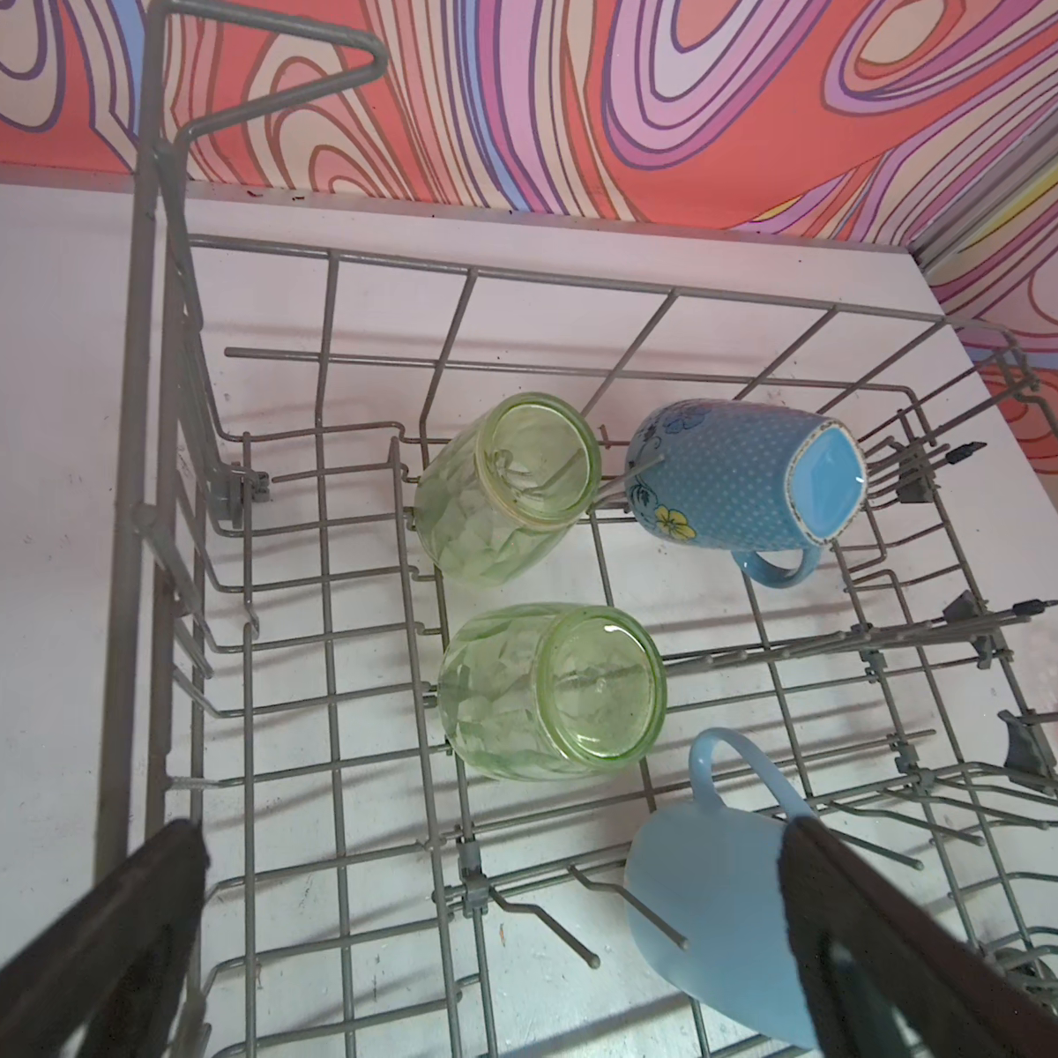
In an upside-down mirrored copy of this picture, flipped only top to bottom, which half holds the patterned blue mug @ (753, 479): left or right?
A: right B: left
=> A
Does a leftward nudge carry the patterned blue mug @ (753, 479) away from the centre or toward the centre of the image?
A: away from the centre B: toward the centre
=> B
